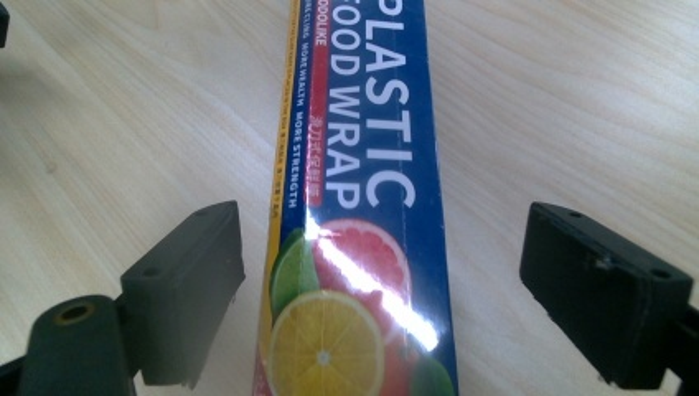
what is distance of the box to the camera
Answer in inches. 4.1 inches.
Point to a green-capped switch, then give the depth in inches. I'd need a view that shows the green-capped switch, and this one doesn't.
